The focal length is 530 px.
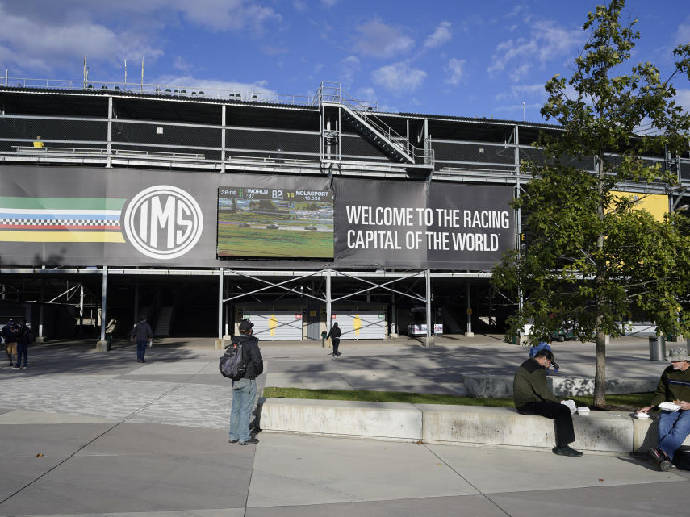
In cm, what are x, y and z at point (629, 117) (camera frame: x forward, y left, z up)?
(931, -503, 250)

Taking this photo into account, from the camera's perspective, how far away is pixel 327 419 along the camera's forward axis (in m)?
7.35

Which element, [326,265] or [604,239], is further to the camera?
[326,265]

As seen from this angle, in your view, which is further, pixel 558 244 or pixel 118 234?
pixel 118 234

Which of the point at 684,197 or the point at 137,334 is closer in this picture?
the point at 137,334

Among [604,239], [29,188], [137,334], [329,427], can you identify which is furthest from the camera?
[29,188]

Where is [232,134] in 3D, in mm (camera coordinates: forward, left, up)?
(31616, 6684, 7407)

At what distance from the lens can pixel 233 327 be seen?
32712 millimetres

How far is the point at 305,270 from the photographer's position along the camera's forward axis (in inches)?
1099

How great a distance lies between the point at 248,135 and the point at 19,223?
42.1 ft

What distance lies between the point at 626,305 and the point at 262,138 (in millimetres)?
26070

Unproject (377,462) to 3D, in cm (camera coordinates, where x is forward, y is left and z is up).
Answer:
(612, -37, -236)

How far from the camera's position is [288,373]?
578 inches

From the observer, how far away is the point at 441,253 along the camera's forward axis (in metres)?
28.9

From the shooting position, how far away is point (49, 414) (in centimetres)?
860

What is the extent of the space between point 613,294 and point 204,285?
1256 inches

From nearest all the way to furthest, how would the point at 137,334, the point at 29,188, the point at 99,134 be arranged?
the point at 137,334, the point at 29,188, the point at 99,134

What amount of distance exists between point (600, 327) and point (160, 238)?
878 inches

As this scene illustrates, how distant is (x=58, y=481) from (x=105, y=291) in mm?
22258

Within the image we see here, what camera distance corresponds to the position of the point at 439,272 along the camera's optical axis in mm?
29843

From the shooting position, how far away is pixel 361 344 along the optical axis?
94.3ft

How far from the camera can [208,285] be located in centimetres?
3703

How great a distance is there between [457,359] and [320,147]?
1486 centimetres
